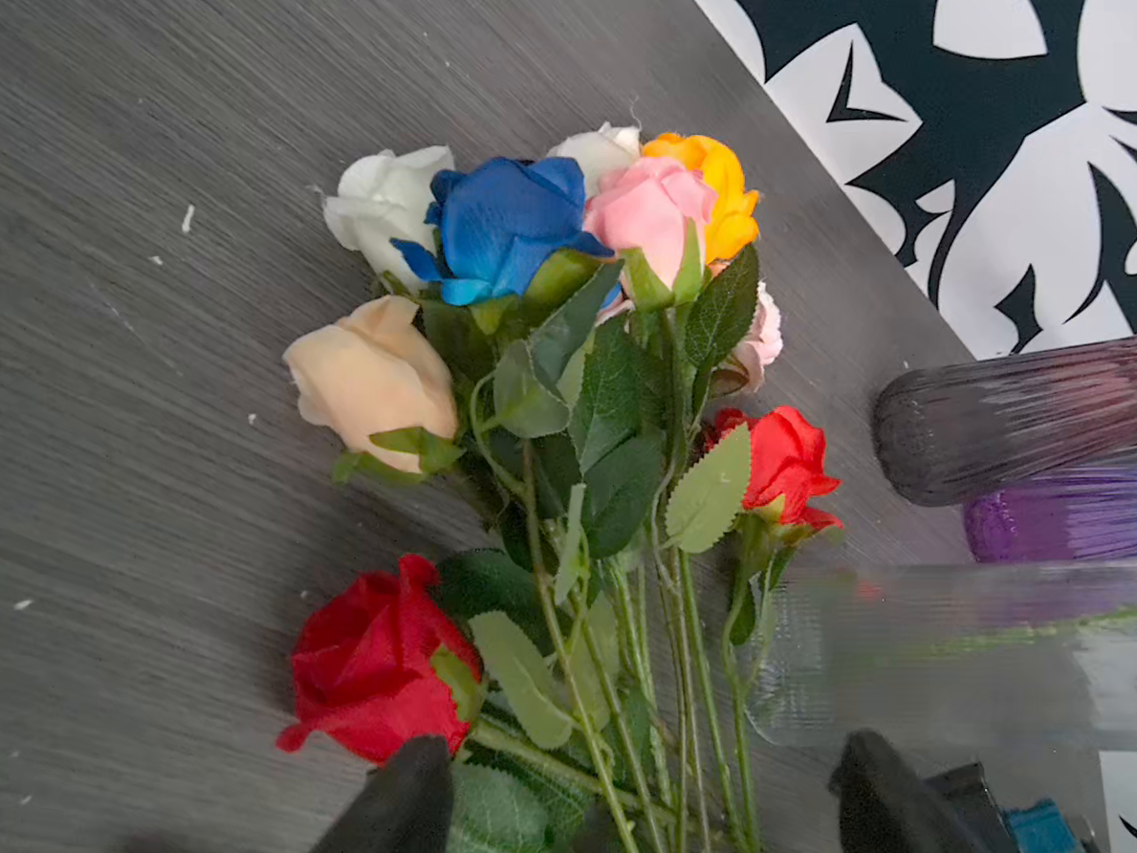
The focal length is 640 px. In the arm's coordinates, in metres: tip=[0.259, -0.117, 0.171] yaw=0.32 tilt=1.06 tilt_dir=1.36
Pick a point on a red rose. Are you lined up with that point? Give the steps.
Red rose: pixel (375, 697)
Where the gripper would land if it went straight down: (333, 738)
Gap right in the image ≈ 0.006 m
Gap up in the image ≈ 0.009 m
Image right, in the arm's axes = (cos(yaw), sin(yaw)) = (cos(0.32), sin(0.32)) = (0.949, 0.315)
Image up, in the arm's axes = (-sin(yaw), cos(yaw)) = (-0.315, 0.949)
Move = gap right × image right + gap up × image up = 0.006 × (0.949, 0.315) + 0.009 × (-0.315, 0.949) = (0.003, 0.010) m
Target = tip + move = (0.259, -0.117) + (0.003, 0.010) = (0.262, -0.107) m
Length of the move = √(0.003² + 0.010²) = 0.010 m
Lined up (within 0.02 m)? 0.010 < 0.02, so yes
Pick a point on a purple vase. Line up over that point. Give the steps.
Purple vase: pixel (987, 422)
Where the gripper would land if it went straight down: (333, 738)
Gap right in the image ≈ 0.394 m
Gap up in the image ≈ 0.170 m
Image right, in the arm's axes = (cos(yaw), sin(yaw)) = (cos(0.32), sin(0.32)) = (0.949, 0.315)
Image up, in the arm's axes = (-sin(yaw), cos(yaw)) = (-0.315, 0.949)
Move = gap right × image right + gap up × image up = 0.394 × (0.949, 0.315) + 0.170 × (-0.315, 0.949) = (0.320, 0.285) m
Target = tip + move = (0.259, -0.117) + (0.320, 0.285) = (0.579, 0.168) m
Length of the move = √(0.320² + 0.285²) = 0.429 m
Lined up already (within 0.02 m)? 0.429 ≥ 0.02, so no
